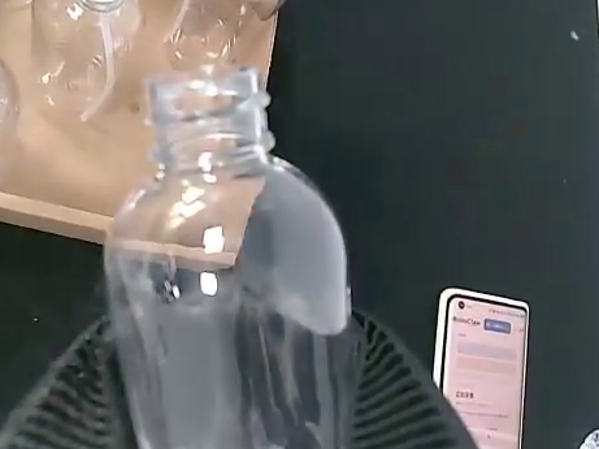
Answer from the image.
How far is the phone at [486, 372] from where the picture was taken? 39.8 centimetres.
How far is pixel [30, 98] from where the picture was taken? 29.2 centimetres.
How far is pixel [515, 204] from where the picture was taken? 43.8 centimetres.
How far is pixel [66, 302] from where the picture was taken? 28.3 centimetres.
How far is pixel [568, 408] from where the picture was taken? 43.7 centimetres.
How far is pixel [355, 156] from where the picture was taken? 38.2 centimetres.
